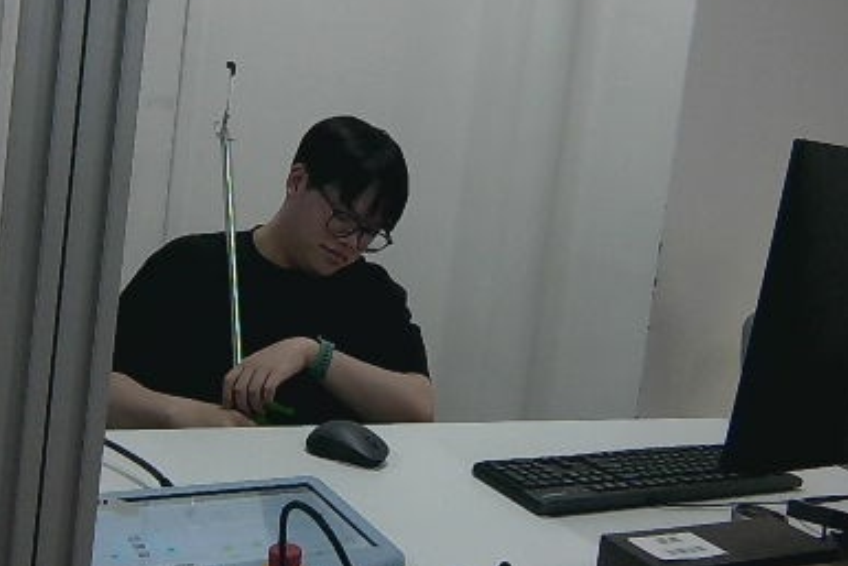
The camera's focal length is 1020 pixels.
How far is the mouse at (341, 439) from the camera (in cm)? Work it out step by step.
True size ≈ 9.6 cm
Opposite edges: (312, 433), (387, 450)
Size in pixels = √((387 - 312)² + (450 - 433)²) = 77 px
Distance = focal length · true size / size in pixels = 1020 · 9.6 / 77 = 127.2 cm
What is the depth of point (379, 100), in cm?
274.1
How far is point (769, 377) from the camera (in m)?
0.940
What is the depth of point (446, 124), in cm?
282.9
